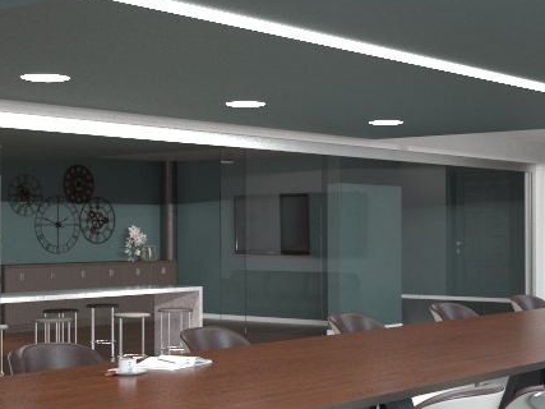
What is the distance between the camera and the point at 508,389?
612 centimetres

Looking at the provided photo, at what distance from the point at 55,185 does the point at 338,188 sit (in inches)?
241

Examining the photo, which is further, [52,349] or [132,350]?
[132,350]

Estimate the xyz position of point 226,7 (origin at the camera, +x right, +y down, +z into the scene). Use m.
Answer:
(-0.16, -0.70, 4.05)

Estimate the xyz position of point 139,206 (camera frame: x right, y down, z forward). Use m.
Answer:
(-1.87, 0.03, 16.00)

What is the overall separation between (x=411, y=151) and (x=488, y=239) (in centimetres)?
179

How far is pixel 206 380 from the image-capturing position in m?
4.02

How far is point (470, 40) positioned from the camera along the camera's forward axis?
474 centimetres

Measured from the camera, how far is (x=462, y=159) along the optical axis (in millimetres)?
11377

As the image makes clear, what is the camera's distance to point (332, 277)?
9677 millimetres

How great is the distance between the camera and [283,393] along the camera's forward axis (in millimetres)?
3693

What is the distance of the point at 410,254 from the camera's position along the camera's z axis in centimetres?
1064

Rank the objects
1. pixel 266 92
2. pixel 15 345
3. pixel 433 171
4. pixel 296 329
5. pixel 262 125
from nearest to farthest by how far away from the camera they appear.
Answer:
1. pixel 266 92
2. pixel 262 125
3. pixel 296 329
4. pixel 433 171
5. pixel 15 345

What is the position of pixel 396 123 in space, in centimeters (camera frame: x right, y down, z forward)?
(91, -60, 833)

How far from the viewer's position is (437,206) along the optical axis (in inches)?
434

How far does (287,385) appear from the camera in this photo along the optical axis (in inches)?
153

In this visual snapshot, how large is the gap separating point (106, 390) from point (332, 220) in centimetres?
602

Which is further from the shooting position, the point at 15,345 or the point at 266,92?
the point at 15,345

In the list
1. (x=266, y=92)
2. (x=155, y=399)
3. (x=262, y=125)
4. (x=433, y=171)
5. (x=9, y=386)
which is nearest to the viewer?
(x=155, y=399)

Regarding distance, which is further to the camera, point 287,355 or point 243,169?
point 243,169

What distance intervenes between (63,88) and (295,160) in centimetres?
323

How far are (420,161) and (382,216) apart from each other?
82 centimetres

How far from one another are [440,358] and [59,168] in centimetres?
1088
